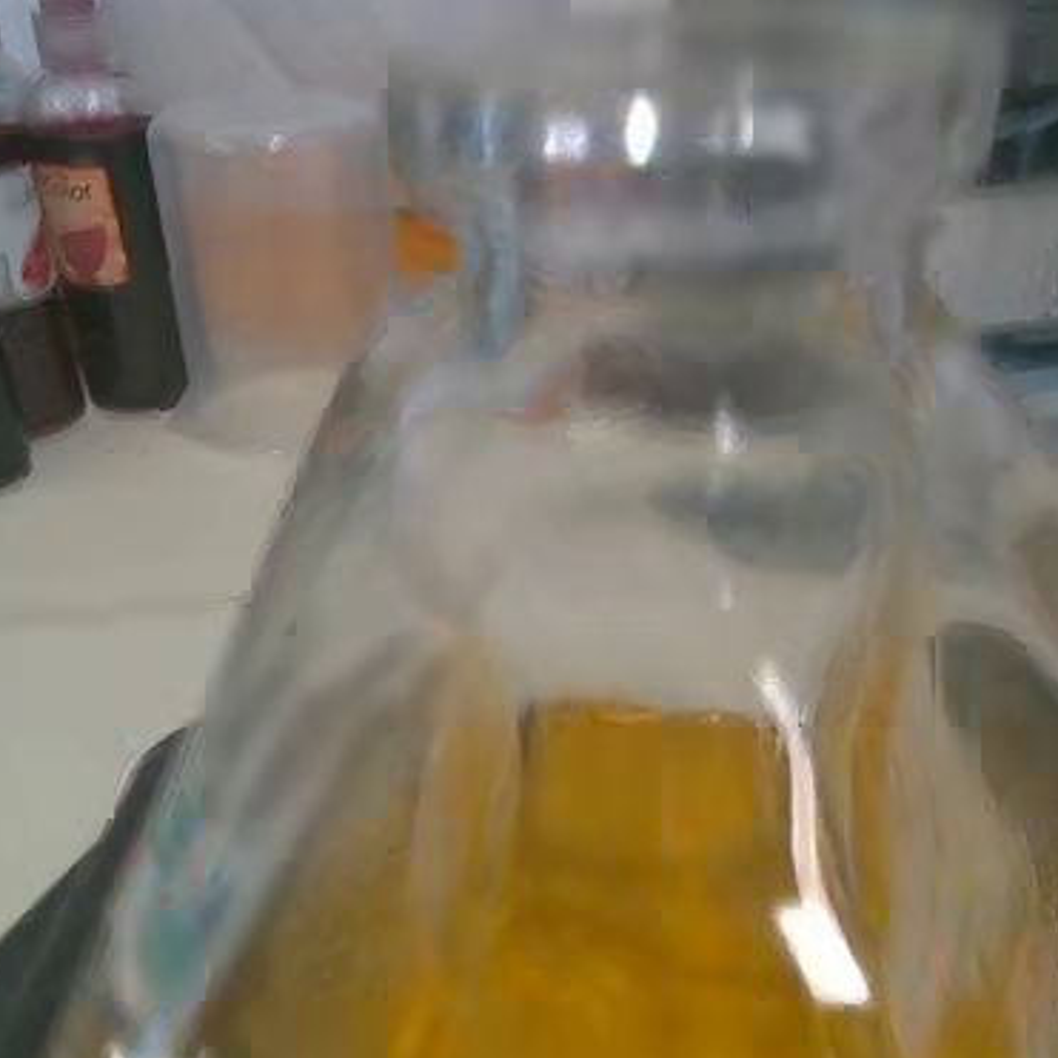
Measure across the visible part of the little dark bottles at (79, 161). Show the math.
Actual span ≈ 3.0 cm
Edge pixels: (36, 167), (146, 152)
Span in pixels = √((146 − 36)² + (167 − 152)²) = 111 px
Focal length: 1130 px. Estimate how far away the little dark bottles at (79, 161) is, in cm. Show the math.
Depth = focal length × actual span ÷ span in pixels = 1130 × 3.0 ÷ 111 = 30.5 cm
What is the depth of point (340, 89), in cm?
32.0
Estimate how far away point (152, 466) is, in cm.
33.3
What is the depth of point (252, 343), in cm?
32.0
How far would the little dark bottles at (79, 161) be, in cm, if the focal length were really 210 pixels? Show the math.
Depth = focal length × actual span ÷ span in pixels = 210 × 3.0 ÷ 111 = 5.7 cm
